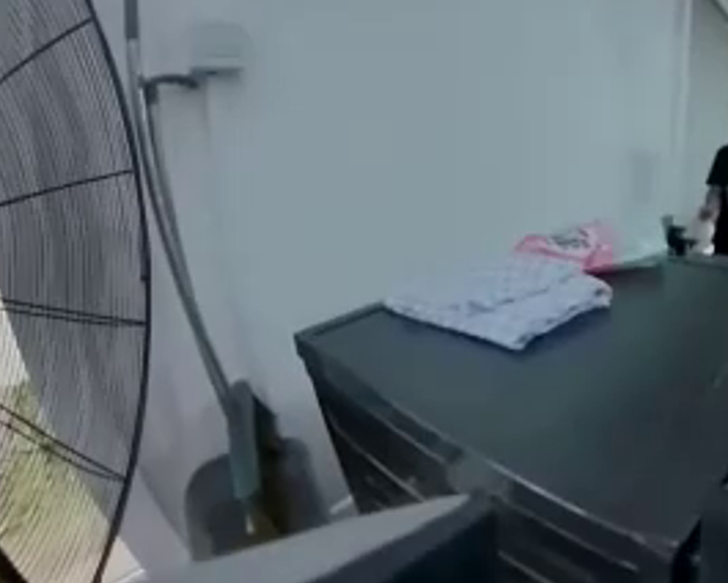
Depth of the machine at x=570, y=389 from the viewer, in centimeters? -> 32.6
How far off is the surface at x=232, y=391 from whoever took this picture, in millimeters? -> 775
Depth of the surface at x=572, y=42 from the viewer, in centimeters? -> 102.4
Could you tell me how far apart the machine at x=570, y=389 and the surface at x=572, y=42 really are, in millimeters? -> 1164
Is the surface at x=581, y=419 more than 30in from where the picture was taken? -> no
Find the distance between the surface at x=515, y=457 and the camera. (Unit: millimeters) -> 272
